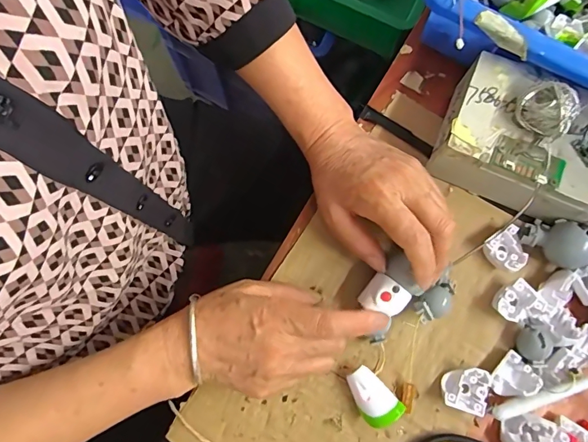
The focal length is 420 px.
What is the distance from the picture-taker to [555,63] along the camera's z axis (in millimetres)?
314

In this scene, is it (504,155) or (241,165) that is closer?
(504,155)

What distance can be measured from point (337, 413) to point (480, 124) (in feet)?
0.821

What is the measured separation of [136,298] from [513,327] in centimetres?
33.0

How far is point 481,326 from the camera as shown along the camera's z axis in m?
0.344

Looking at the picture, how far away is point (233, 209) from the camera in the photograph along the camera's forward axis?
0.525 m

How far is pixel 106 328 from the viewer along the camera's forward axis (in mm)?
384

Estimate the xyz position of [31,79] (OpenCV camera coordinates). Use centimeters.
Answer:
(-10.6, -5.7, 16.9)

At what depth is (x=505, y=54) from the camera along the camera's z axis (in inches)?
13.21

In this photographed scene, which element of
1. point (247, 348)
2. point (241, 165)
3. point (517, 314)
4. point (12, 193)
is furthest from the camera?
point (241, 165)

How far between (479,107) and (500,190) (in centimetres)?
6.9

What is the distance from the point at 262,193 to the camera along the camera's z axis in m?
0.517

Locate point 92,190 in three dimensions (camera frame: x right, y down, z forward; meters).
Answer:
(-0.113, -0.017, 0.235)

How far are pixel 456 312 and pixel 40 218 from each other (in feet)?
0.992

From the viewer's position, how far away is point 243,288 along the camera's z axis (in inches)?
12.19

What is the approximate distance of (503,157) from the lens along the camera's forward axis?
31.4cm

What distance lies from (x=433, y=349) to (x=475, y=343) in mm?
34

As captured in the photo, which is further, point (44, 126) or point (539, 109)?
point (539, 109)

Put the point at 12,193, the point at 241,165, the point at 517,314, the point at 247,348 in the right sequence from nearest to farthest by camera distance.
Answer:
the point at 12,193 < the point at 247,348 < the point at 517,314 < the point at 241,165

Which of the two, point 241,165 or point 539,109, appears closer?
point 539,109

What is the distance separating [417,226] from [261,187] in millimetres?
264

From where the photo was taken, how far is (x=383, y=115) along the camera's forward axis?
37.7cm

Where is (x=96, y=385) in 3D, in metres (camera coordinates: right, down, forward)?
(-0.134, 0.112, 0.284)
